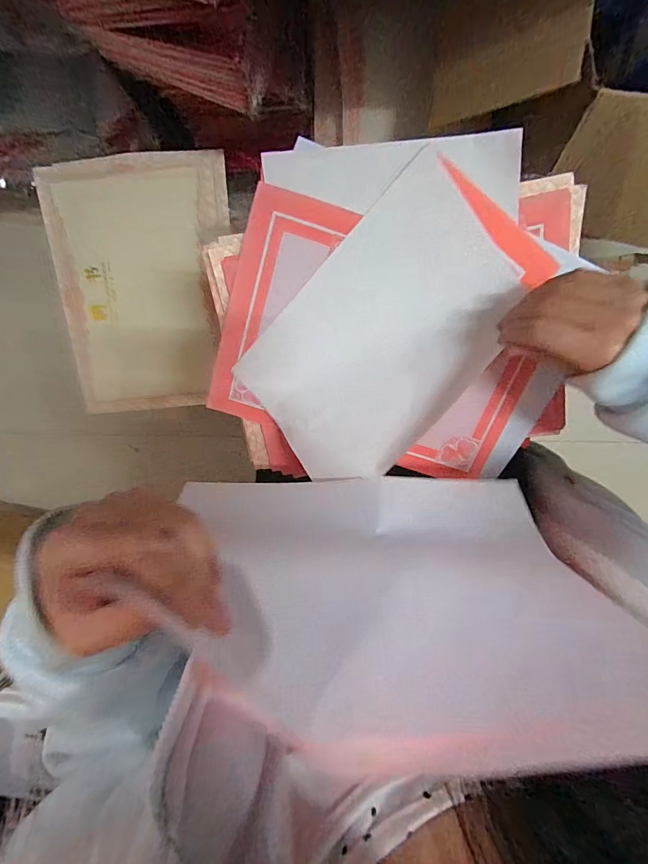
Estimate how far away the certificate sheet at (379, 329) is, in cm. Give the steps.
Opposite edges: (438, 142), (438, 444)
Real size ~ 26.0 cm
Apparent size = 444 - 142 = 302 px
Focal length ~ 400 px
Distance from the camera = focal length * real size / apparent size = 400 * 26.0 / 302 = 34.4 cm
